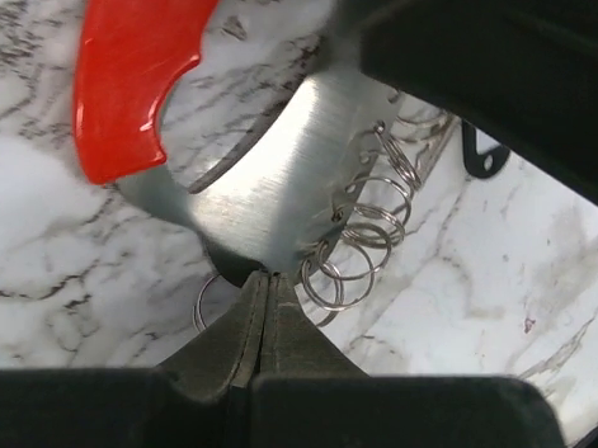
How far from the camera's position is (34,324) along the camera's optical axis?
0.425 ft

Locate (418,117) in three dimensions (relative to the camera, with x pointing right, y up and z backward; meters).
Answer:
(0.039, 0.035, -0.163)

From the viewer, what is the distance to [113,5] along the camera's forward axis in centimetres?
11.0

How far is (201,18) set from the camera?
0.391 ft

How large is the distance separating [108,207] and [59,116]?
0.084 ft

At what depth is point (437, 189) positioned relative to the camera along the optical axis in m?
0.177

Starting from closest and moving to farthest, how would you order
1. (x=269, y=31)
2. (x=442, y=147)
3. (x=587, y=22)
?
(x=587, y=22) → (x=269, y=31) → (x=442, y=147)

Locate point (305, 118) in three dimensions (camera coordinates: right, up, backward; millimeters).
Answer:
(2, 31, -146)

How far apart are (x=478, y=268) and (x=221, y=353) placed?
5.59 inches

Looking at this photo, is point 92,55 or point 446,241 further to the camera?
point 446,241

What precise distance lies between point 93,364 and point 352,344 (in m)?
0.089

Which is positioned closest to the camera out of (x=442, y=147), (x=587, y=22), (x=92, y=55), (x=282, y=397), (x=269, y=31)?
(x=282, y=397)

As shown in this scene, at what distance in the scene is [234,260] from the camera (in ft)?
0.491

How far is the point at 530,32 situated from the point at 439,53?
1.9 cm

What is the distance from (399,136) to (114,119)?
89mm

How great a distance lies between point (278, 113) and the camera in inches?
5.58

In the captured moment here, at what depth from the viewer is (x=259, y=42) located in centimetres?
13.3

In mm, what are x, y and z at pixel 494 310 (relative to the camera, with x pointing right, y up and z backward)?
(83, -37, -213)

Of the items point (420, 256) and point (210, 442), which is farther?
point (420, 256)

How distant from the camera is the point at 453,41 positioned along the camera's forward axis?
9.7 cm

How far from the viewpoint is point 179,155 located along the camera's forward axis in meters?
0.133

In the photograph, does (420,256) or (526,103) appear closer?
(526,103)

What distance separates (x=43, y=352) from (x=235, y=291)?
0.182ft
